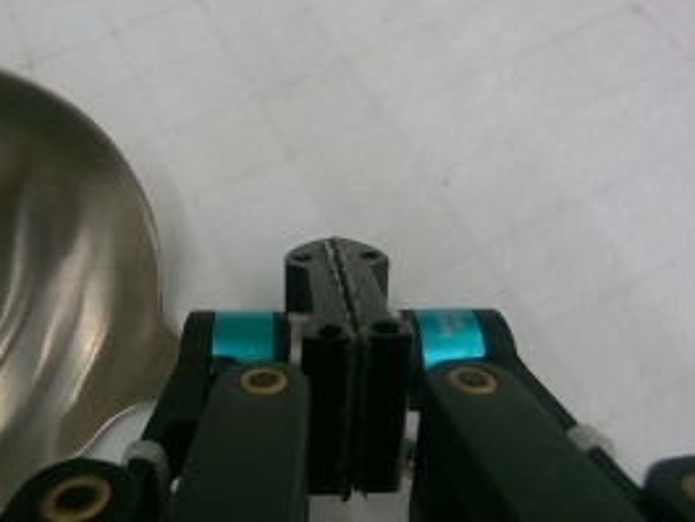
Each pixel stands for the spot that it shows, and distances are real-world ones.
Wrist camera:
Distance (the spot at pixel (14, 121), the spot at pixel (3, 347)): 4 centimeters
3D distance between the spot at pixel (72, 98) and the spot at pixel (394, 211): 8 centimeters
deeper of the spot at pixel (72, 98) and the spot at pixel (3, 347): the spot at pixel (72, 98)
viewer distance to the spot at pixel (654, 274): 12 centimeters
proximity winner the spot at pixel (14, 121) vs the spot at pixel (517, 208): the spot at pixel (14, 121)
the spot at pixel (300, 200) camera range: 12 centimeters
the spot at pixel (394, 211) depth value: 12 centimeters
